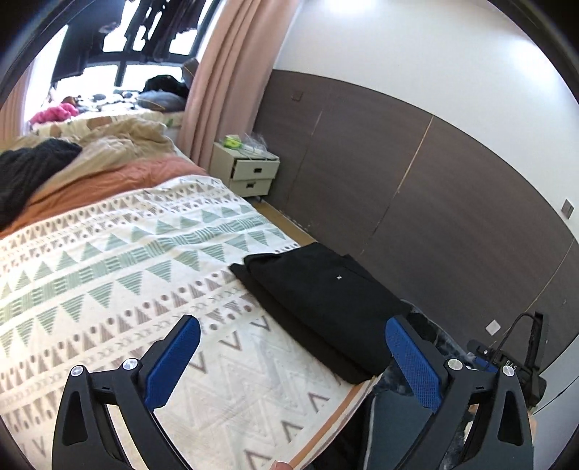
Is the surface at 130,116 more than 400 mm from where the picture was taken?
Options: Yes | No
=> Yes
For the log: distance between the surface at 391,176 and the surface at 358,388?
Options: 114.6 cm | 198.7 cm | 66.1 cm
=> 114.6 cm
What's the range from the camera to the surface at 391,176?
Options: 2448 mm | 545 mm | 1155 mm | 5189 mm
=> 1155 mm
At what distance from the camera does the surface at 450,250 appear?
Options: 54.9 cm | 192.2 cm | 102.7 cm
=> 102.7 cm
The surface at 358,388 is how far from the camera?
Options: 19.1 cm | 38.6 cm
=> 38.6 cm
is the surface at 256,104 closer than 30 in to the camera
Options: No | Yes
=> No
